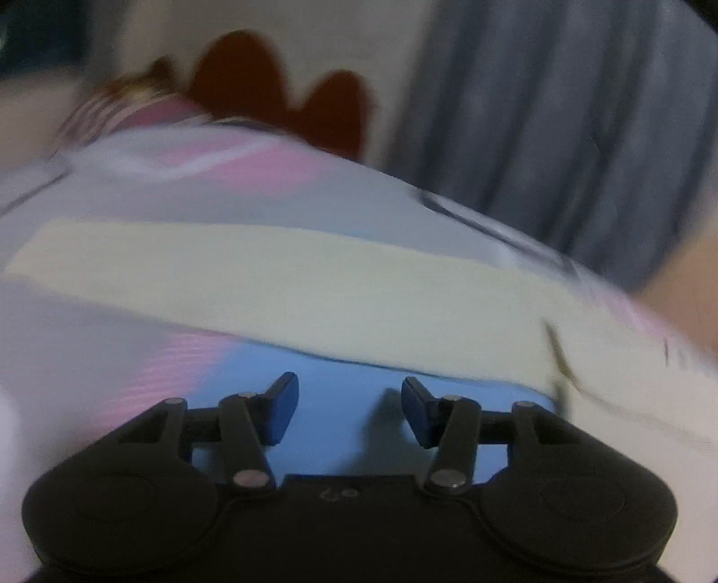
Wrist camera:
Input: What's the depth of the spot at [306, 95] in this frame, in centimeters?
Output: 108.2
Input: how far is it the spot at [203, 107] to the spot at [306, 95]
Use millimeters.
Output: 491
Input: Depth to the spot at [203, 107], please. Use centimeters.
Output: 116.4
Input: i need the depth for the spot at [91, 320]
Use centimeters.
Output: 15.2
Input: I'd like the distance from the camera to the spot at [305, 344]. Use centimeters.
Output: 18.0
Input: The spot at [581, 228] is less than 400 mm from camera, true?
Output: No
